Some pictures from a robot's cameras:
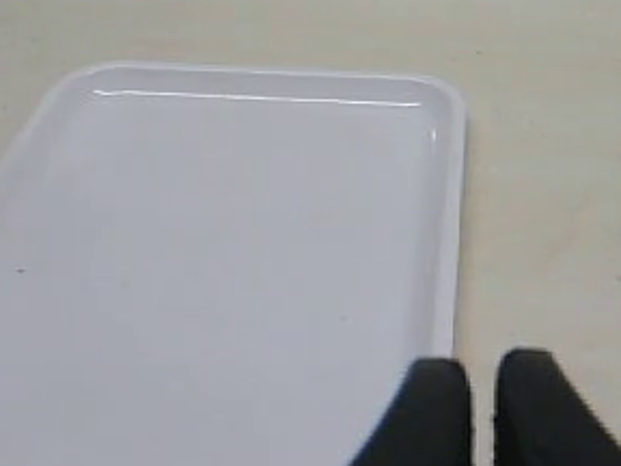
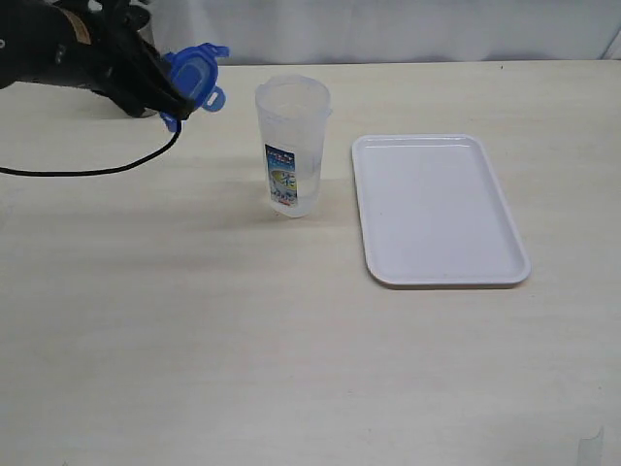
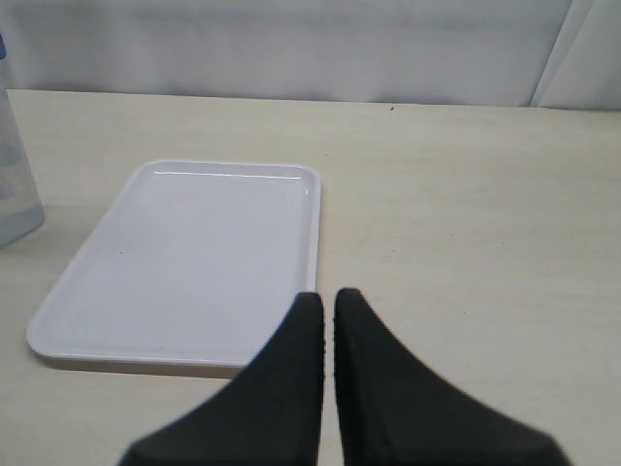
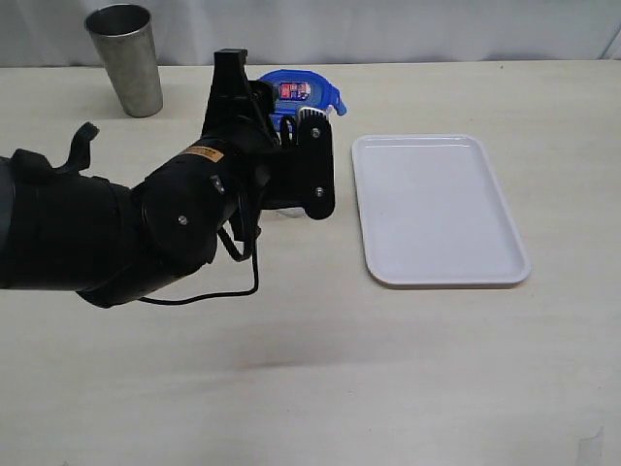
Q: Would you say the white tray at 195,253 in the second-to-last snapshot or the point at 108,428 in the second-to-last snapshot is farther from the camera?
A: white tray at 195,253 in the second-to-last snapshot
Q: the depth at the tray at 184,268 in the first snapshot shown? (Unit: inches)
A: 17.2
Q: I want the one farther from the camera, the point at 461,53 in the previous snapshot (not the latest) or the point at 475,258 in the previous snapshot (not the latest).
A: point at 461,53 in the previous snapshot (not the latest)
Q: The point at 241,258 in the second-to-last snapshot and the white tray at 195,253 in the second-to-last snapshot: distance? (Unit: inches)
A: 1.6
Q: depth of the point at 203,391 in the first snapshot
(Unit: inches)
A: 15.1
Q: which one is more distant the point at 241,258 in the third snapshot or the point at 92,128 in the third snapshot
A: point at 92,128 in the third snapshot
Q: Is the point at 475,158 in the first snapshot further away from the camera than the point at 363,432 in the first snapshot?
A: yep
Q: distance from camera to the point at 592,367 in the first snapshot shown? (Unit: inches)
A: 15.1
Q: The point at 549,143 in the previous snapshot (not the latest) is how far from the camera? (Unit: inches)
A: 24.9
